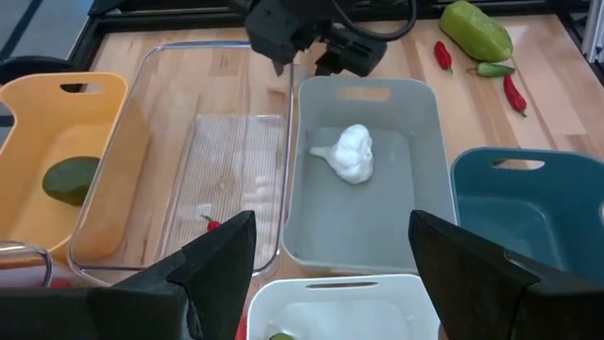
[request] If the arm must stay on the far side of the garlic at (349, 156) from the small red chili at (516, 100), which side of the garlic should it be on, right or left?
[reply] left
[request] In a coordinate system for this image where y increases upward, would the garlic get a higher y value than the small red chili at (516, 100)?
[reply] no
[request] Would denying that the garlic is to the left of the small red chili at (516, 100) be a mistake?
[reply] yes
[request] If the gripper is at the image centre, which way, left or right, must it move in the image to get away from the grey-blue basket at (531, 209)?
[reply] left
